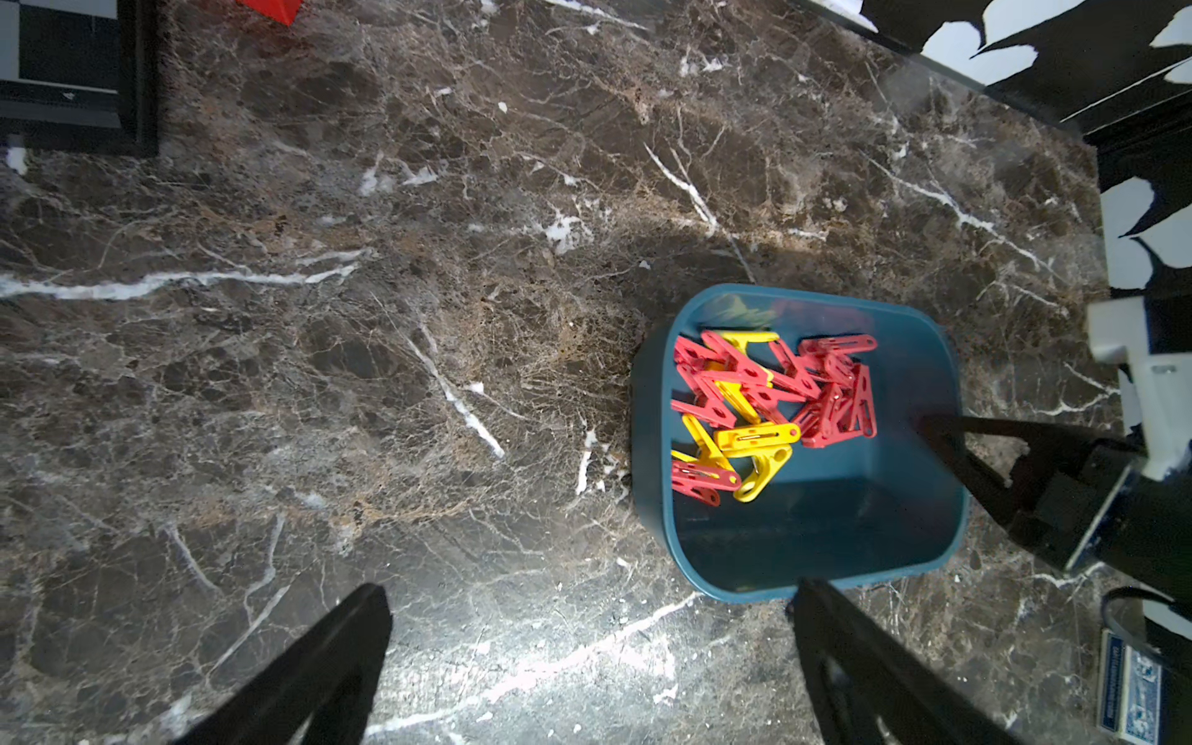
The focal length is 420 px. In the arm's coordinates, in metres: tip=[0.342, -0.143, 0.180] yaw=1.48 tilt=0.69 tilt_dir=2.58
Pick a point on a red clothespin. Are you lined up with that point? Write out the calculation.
Red clothespin: at (709, 410)
Spot straight below the gripper: (488, 491)
Error right in the image ≈ 0.145 m
Error up in the image ≈ 0.045 m
Image right, in the arm's axes = (cos(yaw), sin(yaw)) = (cos(1.48), sin(1.48)) = (0.091, 0.996)
Image up, in the arm's axes = (-sin(yaw), cos(yaw)) = (-0.996, 0.091)
Move = error right × image right + error up × image up = 0.145 × (0.091, 0.996) + 0.045 × (-0.996, 0.091) = (-0.032, 0.149) m
Goal = tip + move = (0.342, -0.143) + (-0.032, 0.149) = (0.310, 0.006) m
Distance to move = √((-0.032)² + 0.149²) = 0.152 m
Lined up (within 0.02 m)? 0.152 ≥ 0.02, so no
